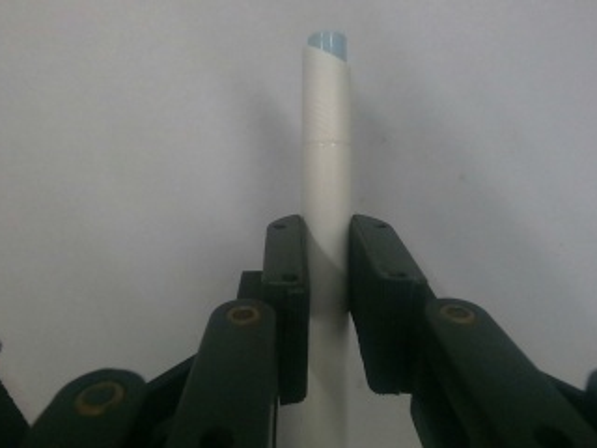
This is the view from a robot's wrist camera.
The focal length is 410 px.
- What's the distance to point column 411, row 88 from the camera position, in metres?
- Approx. 0.141 metres
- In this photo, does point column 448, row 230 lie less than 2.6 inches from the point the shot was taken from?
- No
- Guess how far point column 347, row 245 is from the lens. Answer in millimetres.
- Approx. 96 millimetres
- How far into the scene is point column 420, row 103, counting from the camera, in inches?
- Approx. 5.5 inches
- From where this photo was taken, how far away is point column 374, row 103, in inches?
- Approx. 5.5 inches
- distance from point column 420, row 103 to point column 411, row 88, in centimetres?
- Approx. 0.6 centimetres
